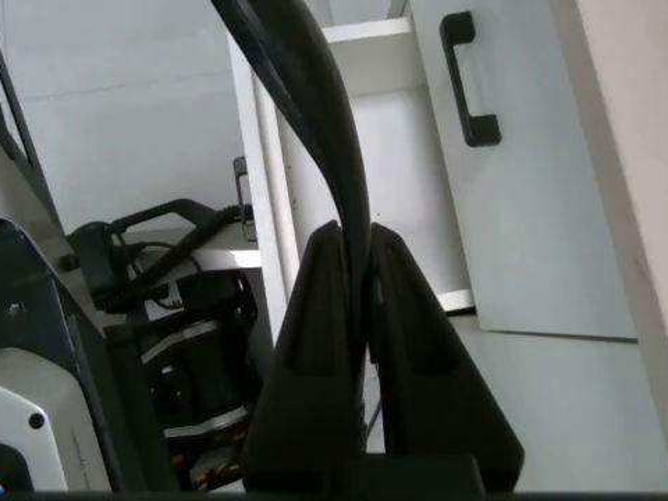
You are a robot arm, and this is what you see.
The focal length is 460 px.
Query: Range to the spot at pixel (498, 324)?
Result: Roughly 35.6 centimetres from the viewpoint.
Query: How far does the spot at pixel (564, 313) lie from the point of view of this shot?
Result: The camera is 26.1 centimetres from the spot at pixel (564, 313).
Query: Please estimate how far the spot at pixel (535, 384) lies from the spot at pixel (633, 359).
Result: They're about 11.0 centimetres apart.
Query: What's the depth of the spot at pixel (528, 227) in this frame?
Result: Somewhere near 28.9 centimetres.
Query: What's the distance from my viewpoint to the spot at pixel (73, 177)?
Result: Looks like 99.0 centimetres.
